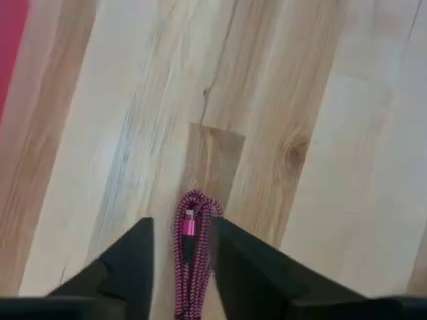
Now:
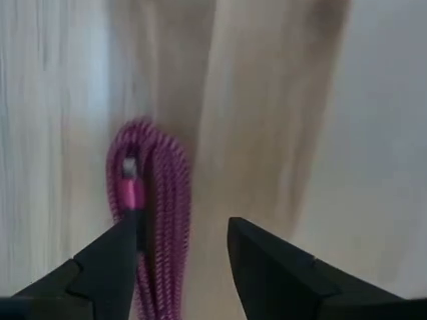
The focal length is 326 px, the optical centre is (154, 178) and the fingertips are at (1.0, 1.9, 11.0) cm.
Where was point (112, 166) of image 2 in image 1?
[179, 213]
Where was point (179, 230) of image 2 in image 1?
[211, 252]
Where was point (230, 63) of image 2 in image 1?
[247, 171]
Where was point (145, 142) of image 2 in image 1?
[201, 201]
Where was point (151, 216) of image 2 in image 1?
[197, 243]
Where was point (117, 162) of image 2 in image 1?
[182, 211]
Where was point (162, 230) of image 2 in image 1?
[201, 252]
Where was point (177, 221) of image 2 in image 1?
[210, 247]
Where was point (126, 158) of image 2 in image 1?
[188, 209]
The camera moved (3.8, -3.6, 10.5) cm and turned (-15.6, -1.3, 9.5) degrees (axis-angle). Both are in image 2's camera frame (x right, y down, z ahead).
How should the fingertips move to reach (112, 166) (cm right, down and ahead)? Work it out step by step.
Match in image 1: (179, 213)
Lens distortion: small
With the camera's turn undone = (179, 213) rotated by (15.6, 1.3, -9.5) degrees = (185, 119)
Disparity in x = 185 - 112 = 73 px
Pixels from centre = 185 - 154 = 31 px
Depth = (focal length * move right - pixels from centre * move ahead) / disparity = (326 * 3.8 - 31 * 10.5) / 73 = (1238.8 - 325.5) / 73 = 913.3 / 73 = 12.5 cm
Right of the camera = (x - centre x) * depth / focal length = (112 - 154) * 12.5 / 326 = -1.6 cm
Down from the camera = (y - centre y) * depth / focal length = (166 - 178) * 12.5 / 326 = -0.5 cm
Offset = (right, down, depth) - fingertips = (-1.6, -0.5, 12.5) - (1.0, 1.9, 11.0) = (-2.6, -2.4, 1.5) cm
Between the fingers? no
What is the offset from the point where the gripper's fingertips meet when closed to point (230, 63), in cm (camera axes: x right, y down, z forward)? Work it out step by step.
Match in image 1: (247, 171)
Lens distortion: small
With the camera's turn undone = (247, 171) rotated by (15.6, 1.3, -9.5) degrees = (250, 62)
Disparity in x = 250 - 230 = 20 px
Pixels from centre = 250 - 154 = 96 px
Depth = (focal length * move right - pixels from centre * move ahead) / disparity = (326 * 3.8 - 96 * 10.5) / 20 = (1238.8 - 1008) / 20 = 230.8 / 20 = 11.5 cm
Right of the camera = (x - centre x) * depth / focal length = (230 - 154) * 11.5 / 326 = 2.7 cm
Down from the camera = (y - centre y) * depth / focal length = (63 - 178) * 11.5 / 326 = -4.1 cm
Offset = (right, down, depth) - fingertips = (2.7, -4.1, 11.5) - (1.0, 1.9, 11.0) = (1.7, -6.0, 0.5) cm
Between the fingers? no
